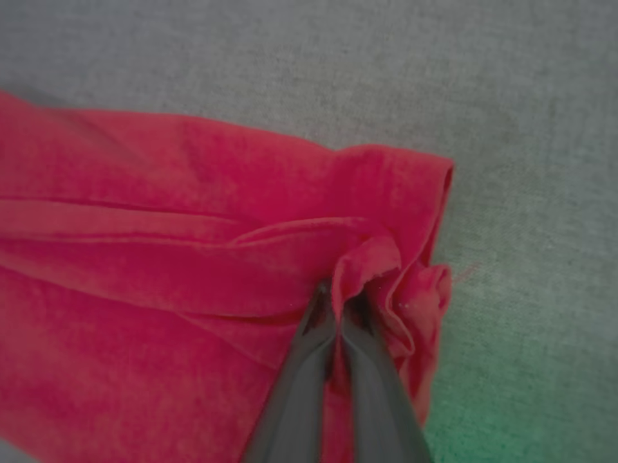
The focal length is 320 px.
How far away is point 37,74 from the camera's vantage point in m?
0.128

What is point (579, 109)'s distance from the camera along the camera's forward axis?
9.6 cm

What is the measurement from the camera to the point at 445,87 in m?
0.104

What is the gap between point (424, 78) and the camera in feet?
0.345

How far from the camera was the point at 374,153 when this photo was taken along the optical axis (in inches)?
3.64

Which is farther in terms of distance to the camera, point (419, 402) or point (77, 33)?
point (77, 33)

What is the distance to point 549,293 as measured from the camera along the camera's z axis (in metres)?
0.089

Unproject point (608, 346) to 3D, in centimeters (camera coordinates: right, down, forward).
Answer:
(8.7, 3.4, 8.4)

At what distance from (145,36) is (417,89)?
104mm

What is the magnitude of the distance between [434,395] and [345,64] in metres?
0.111

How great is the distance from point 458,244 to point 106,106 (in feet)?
0.434

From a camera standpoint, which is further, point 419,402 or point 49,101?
point 49,101

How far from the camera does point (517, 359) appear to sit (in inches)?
3.45

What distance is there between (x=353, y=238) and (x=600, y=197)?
79 mm

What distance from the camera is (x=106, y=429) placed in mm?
103

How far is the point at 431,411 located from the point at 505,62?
11.6 centimetres

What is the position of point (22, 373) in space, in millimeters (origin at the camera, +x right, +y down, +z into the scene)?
(-98, 49, 112)

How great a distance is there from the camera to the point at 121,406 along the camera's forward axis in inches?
4.10

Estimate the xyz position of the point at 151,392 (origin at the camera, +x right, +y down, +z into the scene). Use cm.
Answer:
(-5.0, 5.1, 10.3)

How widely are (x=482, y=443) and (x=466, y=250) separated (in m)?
0.056
